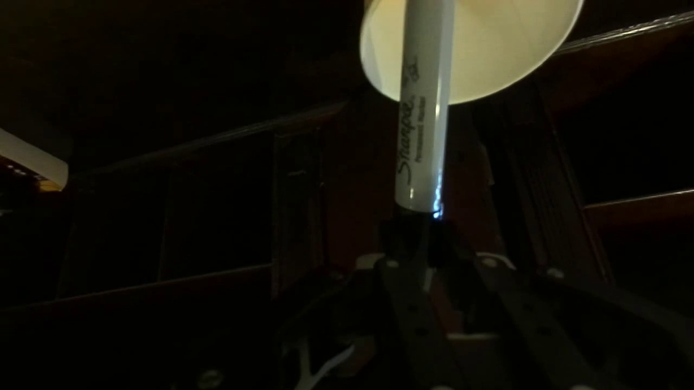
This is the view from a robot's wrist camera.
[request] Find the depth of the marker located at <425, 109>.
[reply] 143 millimeters
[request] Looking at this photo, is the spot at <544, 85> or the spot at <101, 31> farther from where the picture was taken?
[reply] The spot at <544, 85>
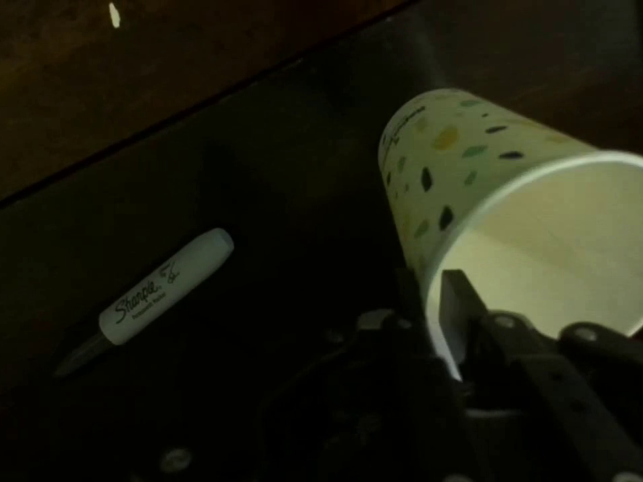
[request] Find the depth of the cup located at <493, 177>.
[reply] 140 millimeters
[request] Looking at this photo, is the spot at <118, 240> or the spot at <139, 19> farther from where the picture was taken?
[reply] The spot at <118, 240>
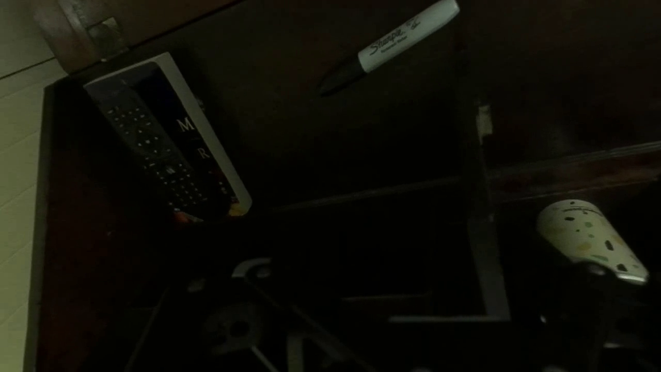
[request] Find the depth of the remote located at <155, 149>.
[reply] 404 millimeters
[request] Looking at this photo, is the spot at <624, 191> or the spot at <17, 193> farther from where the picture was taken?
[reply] The spot at <17, 193>
